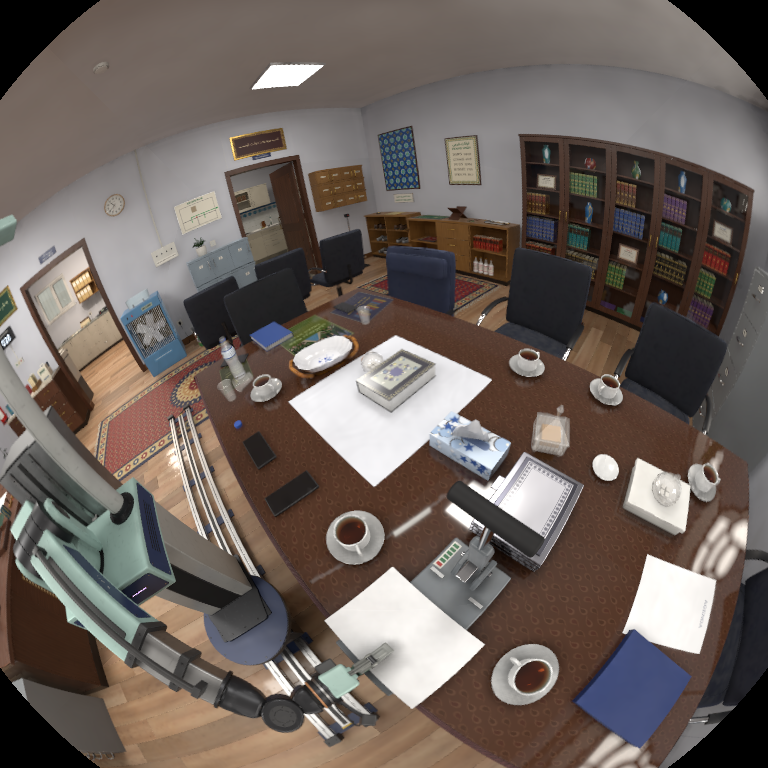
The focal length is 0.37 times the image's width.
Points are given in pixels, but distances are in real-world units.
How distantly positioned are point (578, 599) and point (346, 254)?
306.0 cm

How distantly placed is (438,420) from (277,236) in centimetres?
754.8

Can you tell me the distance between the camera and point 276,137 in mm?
2956

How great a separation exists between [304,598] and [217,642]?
49.2 centimetres

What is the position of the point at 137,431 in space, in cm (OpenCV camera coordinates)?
(-256.2, 49.4, 219.2)

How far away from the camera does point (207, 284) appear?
3.189 m

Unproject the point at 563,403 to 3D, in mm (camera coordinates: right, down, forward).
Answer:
(600, 65, 833)

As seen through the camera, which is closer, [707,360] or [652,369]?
[707,360]

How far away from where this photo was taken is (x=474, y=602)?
0.432m

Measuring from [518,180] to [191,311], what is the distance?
152.24 inches

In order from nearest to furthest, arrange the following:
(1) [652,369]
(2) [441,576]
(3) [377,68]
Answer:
(2) [441,576], (1) [652,369], (3) [377,68]

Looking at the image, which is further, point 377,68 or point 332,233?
point 332,233

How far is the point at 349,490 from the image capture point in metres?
0.724

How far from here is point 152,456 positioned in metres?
1.907

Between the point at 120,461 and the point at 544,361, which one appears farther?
the point at 120,461

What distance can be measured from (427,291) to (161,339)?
3.468 metres

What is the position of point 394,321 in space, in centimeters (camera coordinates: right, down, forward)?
(5.2, -30.7, 139.3)

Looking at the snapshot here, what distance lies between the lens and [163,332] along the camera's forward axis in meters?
3.150

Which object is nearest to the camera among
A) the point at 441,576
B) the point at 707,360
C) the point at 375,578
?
the point at 441,576

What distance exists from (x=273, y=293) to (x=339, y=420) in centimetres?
121.4

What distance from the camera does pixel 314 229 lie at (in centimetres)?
417.5

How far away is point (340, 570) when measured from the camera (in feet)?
1.826

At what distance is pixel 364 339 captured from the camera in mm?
1299
